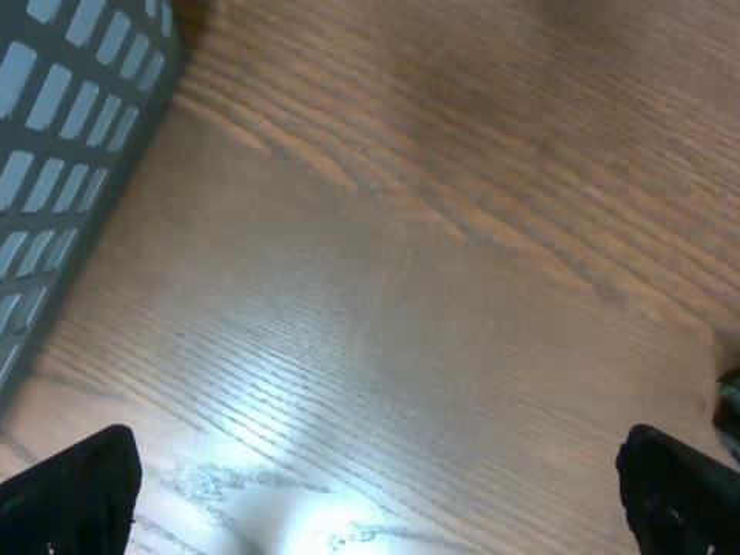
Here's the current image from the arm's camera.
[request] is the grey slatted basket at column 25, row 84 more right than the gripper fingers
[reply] no
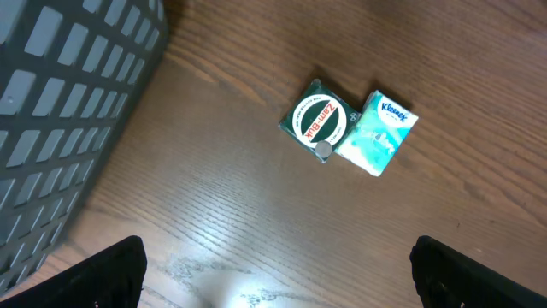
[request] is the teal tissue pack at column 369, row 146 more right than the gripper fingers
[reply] yes
